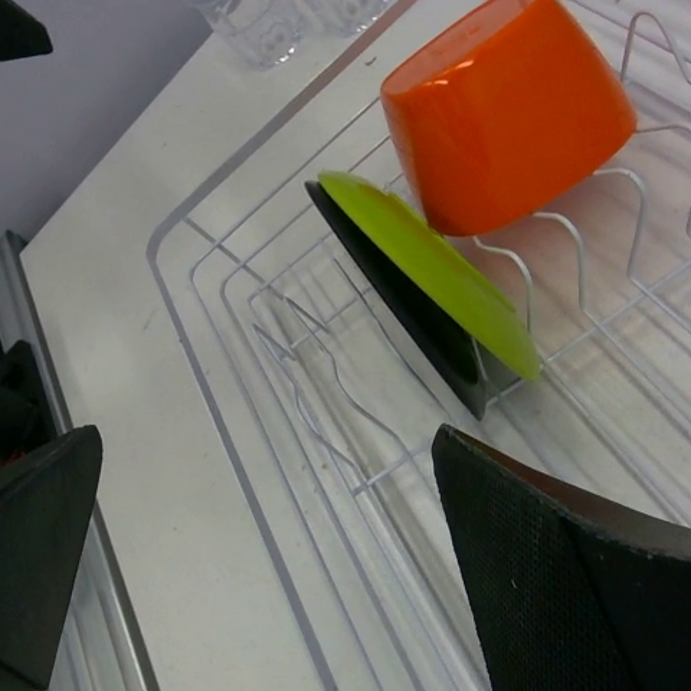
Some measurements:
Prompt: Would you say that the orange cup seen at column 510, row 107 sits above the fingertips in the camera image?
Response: Yes

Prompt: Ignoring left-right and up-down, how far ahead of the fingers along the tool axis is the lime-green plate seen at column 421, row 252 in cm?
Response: Around 9.6 cm

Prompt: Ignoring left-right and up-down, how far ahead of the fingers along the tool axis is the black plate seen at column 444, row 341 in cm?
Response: Around 7.9 cm

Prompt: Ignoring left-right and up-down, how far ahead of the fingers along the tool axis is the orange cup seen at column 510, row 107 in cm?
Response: Around 15.9 cm

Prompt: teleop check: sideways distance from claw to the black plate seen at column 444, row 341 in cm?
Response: 7.7 cm to the right

